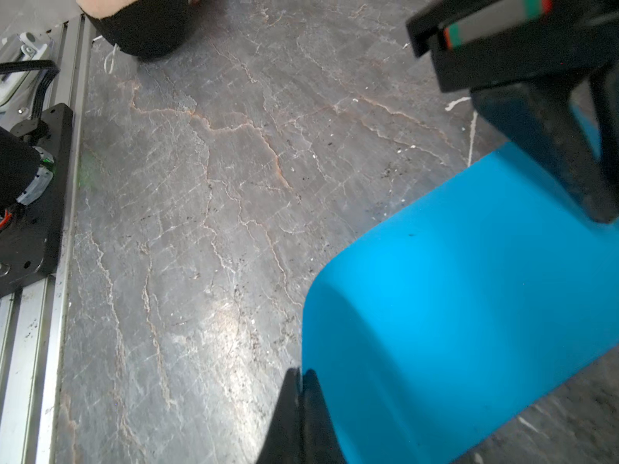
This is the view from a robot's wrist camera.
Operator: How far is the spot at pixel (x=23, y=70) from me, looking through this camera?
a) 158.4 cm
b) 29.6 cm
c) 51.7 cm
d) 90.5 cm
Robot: b
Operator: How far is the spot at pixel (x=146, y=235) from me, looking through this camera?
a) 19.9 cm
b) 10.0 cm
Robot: a
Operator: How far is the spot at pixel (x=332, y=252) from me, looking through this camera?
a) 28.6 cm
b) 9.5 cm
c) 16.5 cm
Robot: c
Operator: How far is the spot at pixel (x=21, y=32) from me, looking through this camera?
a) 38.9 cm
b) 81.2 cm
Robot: a
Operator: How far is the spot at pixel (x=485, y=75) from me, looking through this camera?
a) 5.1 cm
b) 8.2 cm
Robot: b
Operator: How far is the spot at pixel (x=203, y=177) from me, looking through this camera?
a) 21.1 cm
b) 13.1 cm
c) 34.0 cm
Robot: a
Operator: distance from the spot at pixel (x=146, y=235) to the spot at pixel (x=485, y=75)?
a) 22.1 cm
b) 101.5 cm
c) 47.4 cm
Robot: a
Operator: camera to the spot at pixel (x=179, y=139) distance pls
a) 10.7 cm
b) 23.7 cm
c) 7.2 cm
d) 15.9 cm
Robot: b
